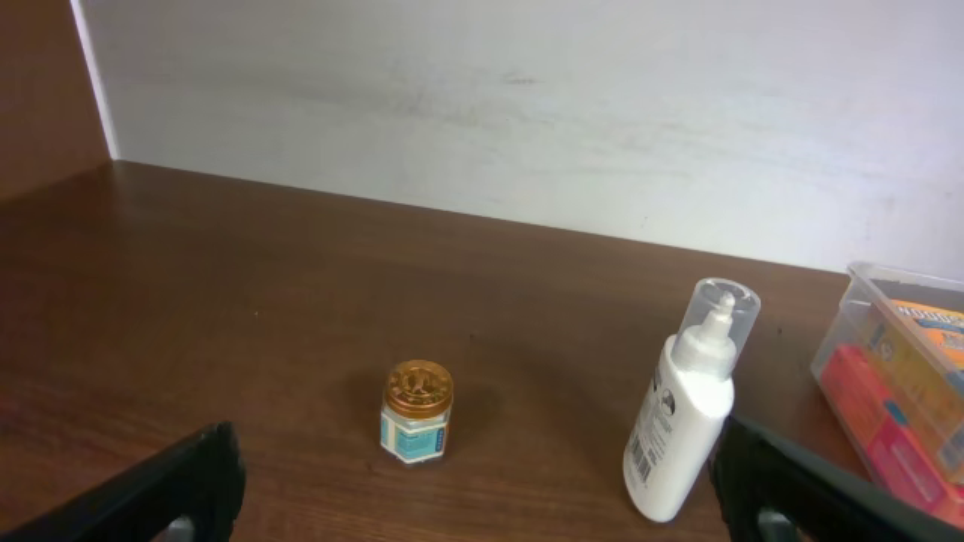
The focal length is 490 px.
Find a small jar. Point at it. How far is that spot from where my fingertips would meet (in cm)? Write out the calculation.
Where the fingertips would meet: at (478, 445), depth ~ 9.5 cm
Small jar: at (416, 407), depth ~ 26.8 cm
Ahead = object depth - fingertip depth = 26.8 - 9.5 = 17.3 cm
Right of the fingertips ~ -3.6 cm
Down from the fingertips ~ 4.0 cm
Distance = sqrt(ahead**2 + right**2 + down**2) = sqrt(17.3**2 + (-3.6)**2 + 4.0**2) = 18.1 cm
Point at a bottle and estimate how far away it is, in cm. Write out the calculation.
Location: (687, 404)
Edge pixels: (649, 384), (728, 414)
Size in pixels = sqrt((728 - 649)**2 + (414 - 384)**2) = 85 px
Actual size ~ 4.2 cm
Distance from the camera = focal length * actual size / size in pixels = 490 * 4.2 / 85 = 24.2 cm
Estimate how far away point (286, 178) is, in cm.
65.9
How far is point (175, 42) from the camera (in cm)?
59.4
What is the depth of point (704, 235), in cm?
61.9
